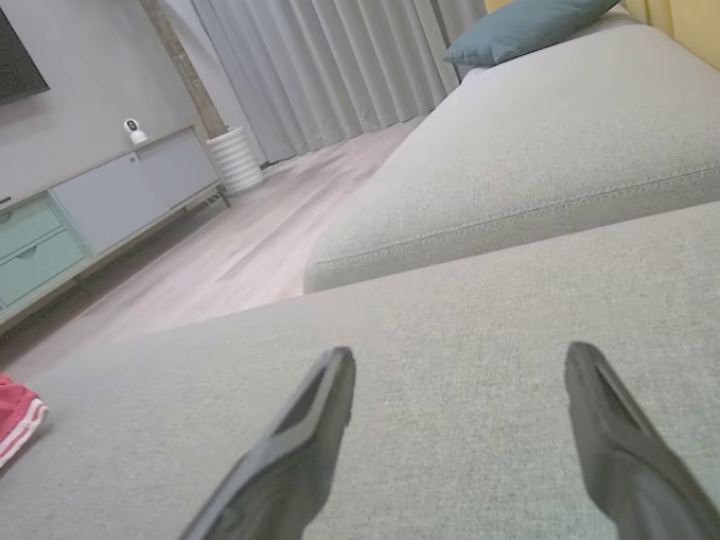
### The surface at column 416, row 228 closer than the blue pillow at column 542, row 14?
Yes.

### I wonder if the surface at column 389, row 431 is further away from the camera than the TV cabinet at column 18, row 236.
No.

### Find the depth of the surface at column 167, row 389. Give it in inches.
Its depth is about 13.7 in.

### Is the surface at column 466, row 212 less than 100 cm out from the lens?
Yes.

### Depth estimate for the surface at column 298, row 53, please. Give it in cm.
Its depth is about 388.8 cm.

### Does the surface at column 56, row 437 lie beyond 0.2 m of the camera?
Yes.

